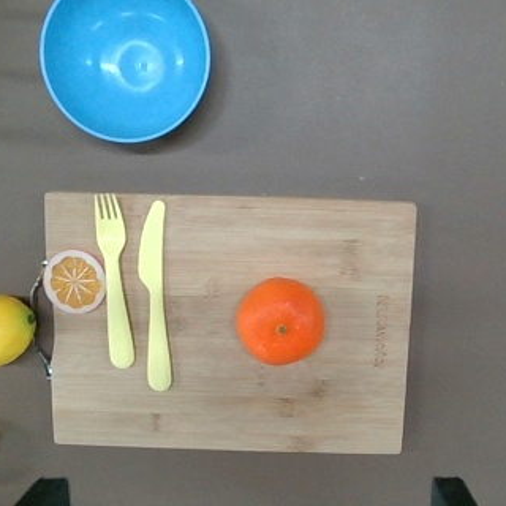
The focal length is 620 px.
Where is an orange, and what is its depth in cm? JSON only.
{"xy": [280, 315], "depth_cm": 49.7}
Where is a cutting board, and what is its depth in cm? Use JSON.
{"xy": [337, 402], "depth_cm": 57.0}
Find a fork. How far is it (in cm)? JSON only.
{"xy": [113, 236], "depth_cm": 53.8}
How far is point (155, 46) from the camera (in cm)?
51.6
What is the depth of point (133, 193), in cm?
53.9
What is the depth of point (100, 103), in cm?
51.2
